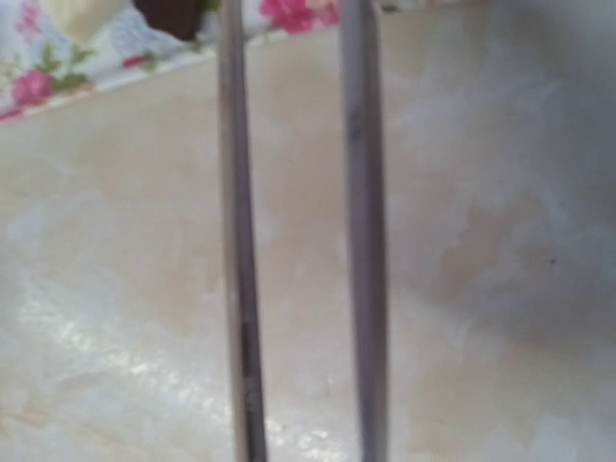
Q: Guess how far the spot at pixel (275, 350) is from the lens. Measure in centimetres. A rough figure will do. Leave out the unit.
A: 16
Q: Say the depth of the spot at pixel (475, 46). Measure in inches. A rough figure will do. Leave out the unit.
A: 5
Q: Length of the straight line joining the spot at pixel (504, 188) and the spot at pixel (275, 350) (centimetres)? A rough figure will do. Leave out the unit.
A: 9
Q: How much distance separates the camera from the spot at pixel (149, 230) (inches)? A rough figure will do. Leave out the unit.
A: 6
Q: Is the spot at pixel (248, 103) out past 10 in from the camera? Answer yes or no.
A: No.
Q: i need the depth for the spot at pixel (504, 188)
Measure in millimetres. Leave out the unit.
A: 139
